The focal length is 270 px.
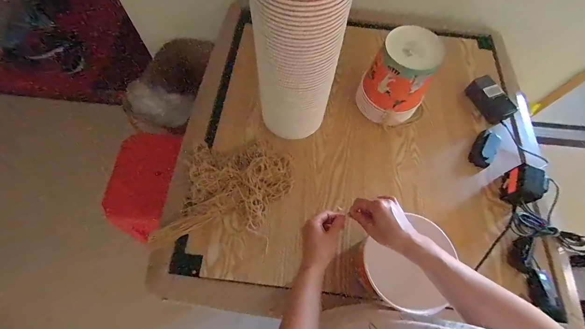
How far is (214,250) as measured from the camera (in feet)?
1.909

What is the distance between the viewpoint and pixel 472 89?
0.753 metres

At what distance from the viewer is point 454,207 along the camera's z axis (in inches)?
25.77

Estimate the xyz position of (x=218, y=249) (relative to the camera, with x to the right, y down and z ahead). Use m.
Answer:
(-0.160, 0.186, 0.581)

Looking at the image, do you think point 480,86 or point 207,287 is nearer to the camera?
point 207,287

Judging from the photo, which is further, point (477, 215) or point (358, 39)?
point (358, 39)

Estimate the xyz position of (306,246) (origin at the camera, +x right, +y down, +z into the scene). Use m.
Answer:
(0.024, 0.137, 0.450)

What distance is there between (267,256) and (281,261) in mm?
32

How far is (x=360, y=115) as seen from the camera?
728mm

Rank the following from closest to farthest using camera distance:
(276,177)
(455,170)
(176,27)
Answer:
(276,177) < (455,170) < (176,27)

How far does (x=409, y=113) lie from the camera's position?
0.710 m

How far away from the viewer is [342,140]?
0.710m

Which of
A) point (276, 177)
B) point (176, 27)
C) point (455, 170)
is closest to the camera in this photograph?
point (276, 177)

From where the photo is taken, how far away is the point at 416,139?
2.333 feet

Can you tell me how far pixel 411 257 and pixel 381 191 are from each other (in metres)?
0.252

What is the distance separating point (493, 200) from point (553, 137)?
1.722 meters

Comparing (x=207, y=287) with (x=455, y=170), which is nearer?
(x=207, y=287)

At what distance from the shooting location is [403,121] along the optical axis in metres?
0.718

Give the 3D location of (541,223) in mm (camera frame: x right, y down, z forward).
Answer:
(571, 134, 612)

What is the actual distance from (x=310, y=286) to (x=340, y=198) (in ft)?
0.850

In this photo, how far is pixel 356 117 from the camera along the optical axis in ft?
2.394

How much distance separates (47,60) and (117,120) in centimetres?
15.1

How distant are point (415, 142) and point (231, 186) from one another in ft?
1.594
